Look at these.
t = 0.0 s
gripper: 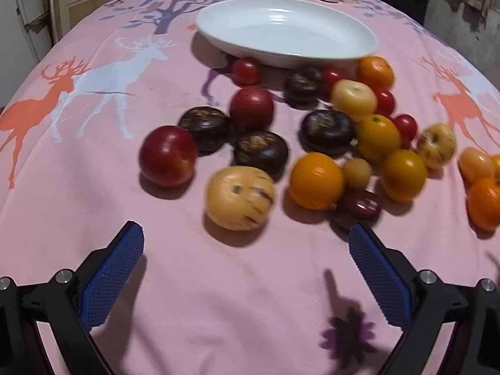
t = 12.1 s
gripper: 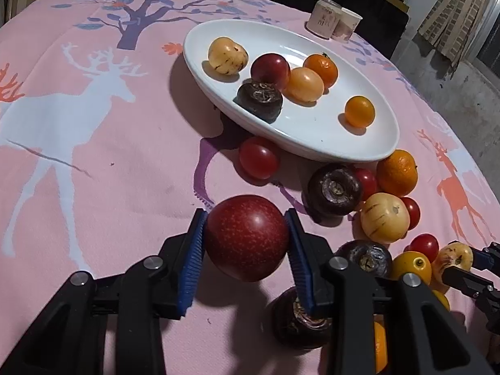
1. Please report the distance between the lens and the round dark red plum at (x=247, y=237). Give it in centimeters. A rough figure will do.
9 cm.
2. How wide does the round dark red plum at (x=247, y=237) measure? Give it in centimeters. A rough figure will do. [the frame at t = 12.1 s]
4 cm.
